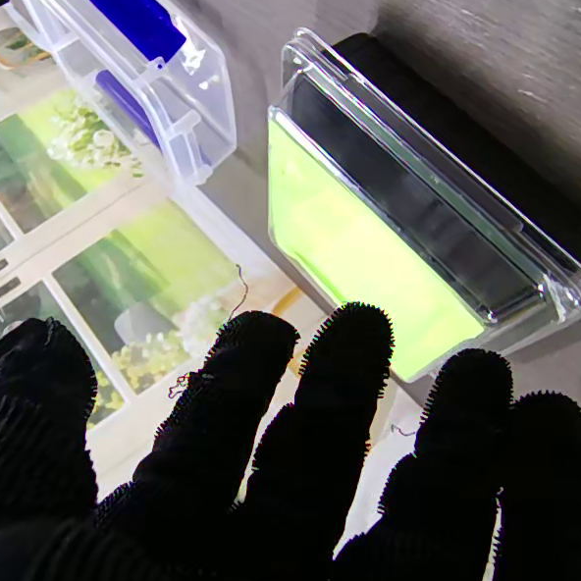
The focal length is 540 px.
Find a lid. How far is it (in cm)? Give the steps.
Position in the image: (398, 232)
Edges: (270, 128), (519, 345)
Size in pixels = sqrt((519 - 270)^2 + (345 - 128)^2) = 330 px
Physical size: about 13.2 cm
Depth = focal length * physical size / size in pixels = 540 * 13.2 / 330 = 21.6 cm
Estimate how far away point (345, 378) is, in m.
0.114
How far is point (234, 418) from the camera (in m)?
0.117
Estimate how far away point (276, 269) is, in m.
0.576
